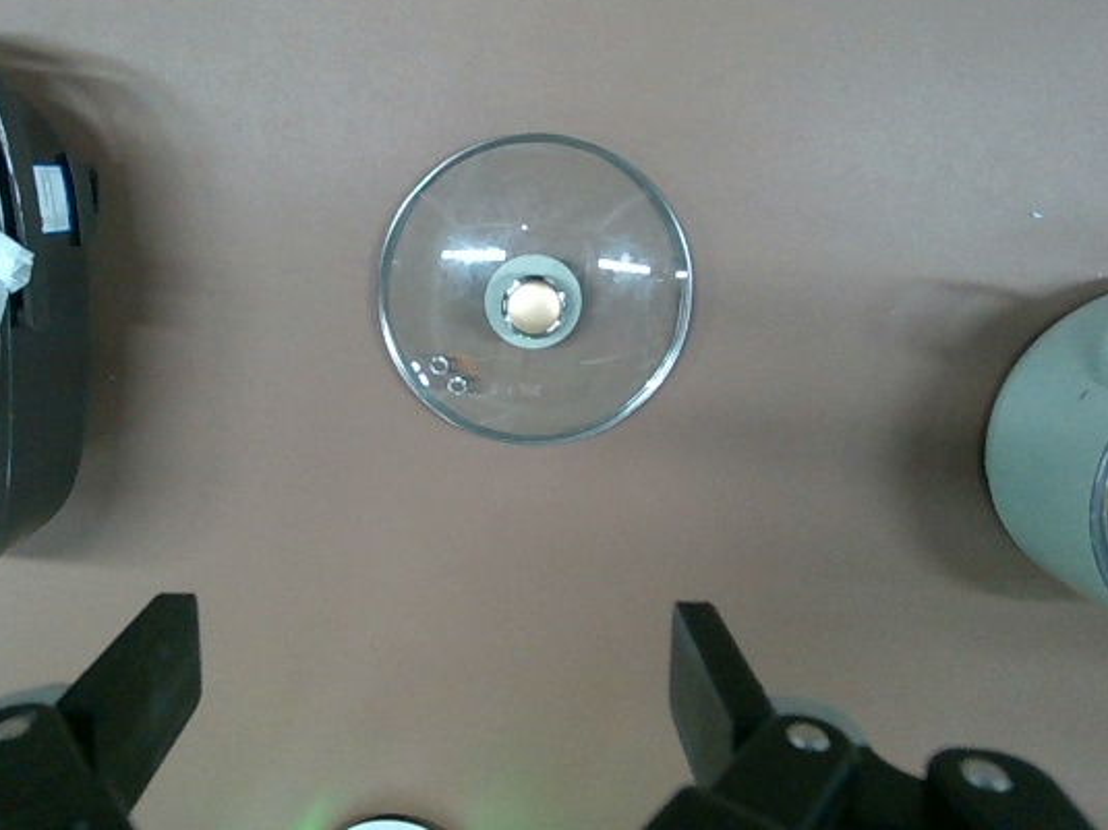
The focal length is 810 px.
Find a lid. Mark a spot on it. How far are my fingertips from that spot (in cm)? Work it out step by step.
Where the fingertips would meet: at (436, 645), depth: about 16.4 cm
Lid: at (537, 265), depth: about 58.6 cm
Ahead = object depth - fingertip depth = 58.6 - 16.4 = 42.2 cm
Right of the fingertips: about 4.7 cm
Down from the fingertips: about -11.8 cm
Straight-line distance = sqrt(ahead^2 + right^2 + down^2) = sqrt(42.2^2 + 4.7^2 + (-11.8)^2) = 44.1 cm
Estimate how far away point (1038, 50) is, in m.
0.578
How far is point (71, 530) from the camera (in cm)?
67.4
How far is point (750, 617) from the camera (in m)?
0.667
